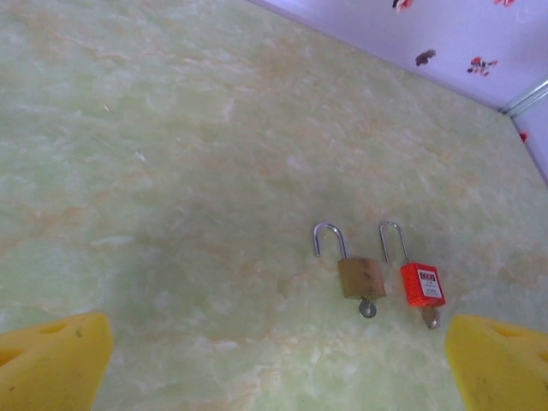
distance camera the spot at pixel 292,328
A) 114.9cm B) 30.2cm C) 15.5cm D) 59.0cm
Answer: B) 30.2cm
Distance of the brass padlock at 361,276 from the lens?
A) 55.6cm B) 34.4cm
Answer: B) 34.4cm
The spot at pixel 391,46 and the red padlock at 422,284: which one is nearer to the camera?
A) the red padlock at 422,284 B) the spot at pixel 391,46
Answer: A) the red padlock at 422,284
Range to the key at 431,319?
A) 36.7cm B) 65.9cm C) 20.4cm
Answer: A) 36.7cm
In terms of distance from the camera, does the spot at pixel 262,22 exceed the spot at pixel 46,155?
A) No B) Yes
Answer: B) Yes
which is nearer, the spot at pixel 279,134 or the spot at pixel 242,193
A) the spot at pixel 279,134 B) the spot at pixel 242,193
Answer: B) the spot at pixel 242,193
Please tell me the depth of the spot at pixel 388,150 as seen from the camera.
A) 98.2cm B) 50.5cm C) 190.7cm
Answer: B) 50.5cm
